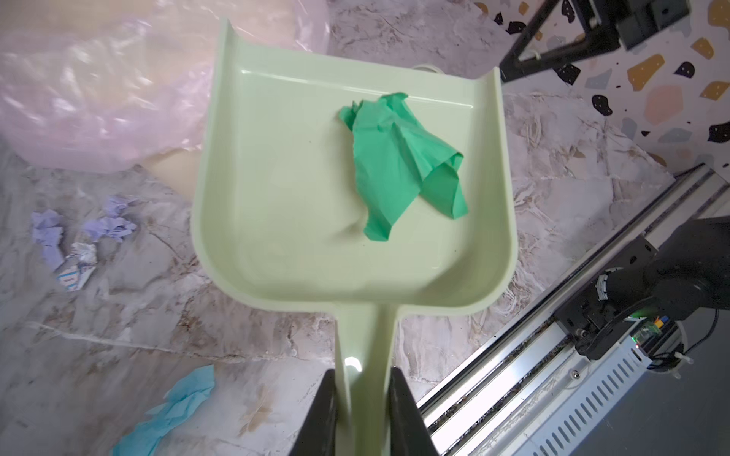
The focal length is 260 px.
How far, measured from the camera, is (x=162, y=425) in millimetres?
296

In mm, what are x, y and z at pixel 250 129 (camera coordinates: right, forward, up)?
(-51, 118, 47)

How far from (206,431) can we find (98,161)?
300mm

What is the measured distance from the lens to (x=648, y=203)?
16.69 inches

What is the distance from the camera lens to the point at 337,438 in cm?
6.4

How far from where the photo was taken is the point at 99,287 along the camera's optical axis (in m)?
0.360

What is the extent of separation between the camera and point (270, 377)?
330 millimetres

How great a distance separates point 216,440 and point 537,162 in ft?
2.003

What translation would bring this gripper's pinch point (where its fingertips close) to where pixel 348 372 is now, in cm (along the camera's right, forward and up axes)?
(-0.3, -1.2, 1.1)

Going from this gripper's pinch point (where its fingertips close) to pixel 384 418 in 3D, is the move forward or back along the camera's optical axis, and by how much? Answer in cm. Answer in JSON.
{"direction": "back", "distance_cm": 2.4}

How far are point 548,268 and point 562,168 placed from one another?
17.8 centimetres

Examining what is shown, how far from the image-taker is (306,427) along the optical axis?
0.062m

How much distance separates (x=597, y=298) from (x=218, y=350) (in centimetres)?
52.7

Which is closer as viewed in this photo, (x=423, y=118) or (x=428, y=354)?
(x=423, y=118)

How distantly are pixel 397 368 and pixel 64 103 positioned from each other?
0.220 m

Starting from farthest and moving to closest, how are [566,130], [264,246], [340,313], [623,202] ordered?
1. [566,130]
2. [623,202]
3. [264,246]
4. [340,313]

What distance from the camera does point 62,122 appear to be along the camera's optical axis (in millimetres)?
148

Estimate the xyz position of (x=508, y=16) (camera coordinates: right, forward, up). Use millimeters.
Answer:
(345, 598, 489)

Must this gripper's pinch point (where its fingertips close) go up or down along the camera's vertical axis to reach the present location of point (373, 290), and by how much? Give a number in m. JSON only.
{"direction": "up", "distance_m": 0.030}

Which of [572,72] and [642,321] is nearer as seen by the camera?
[642,321]

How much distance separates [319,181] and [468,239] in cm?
7.5

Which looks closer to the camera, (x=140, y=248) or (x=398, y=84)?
(x=398, y=84)

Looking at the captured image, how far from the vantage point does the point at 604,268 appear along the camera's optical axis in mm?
378

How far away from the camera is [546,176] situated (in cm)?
43.6

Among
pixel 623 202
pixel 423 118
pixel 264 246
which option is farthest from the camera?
pixel 623 202

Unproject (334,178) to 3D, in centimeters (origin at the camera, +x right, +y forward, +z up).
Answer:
(-1.2, 12.2, 2.7)

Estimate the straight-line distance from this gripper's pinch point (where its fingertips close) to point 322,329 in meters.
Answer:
0.268
